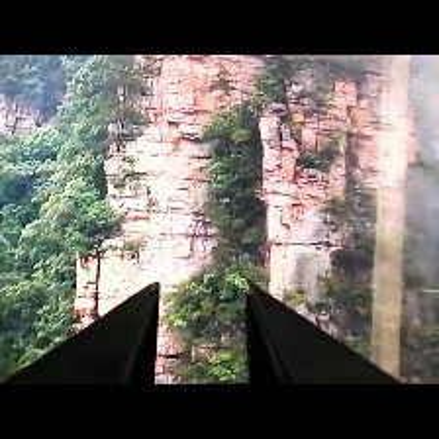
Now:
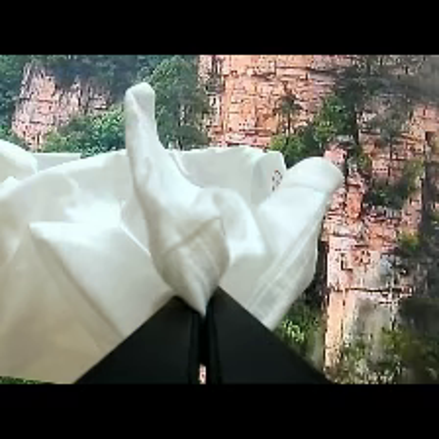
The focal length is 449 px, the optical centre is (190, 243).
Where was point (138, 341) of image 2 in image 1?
on the gripper
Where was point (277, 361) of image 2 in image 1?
on the gripper
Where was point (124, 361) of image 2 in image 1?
on the gripper
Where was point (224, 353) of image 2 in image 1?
on the gripper
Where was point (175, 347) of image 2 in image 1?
on the gripper
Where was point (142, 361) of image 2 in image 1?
on the gripper
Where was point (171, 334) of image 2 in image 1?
on the gripper
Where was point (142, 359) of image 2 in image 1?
on the gripper
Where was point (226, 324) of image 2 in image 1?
on the gripper
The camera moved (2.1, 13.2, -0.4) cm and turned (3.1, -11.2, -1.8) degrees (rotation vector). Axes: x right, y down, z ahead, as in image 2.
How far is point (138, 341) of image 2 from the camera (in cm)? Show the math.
In image 1: it moves with the camera, so can't triangulate
Depth by eye ≈ 11.6 cm
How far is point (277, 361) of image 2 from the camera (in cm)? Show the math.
In image 1: it moves with the camera, so can't triangulate
Depth by eye ≈ 10.6 cm
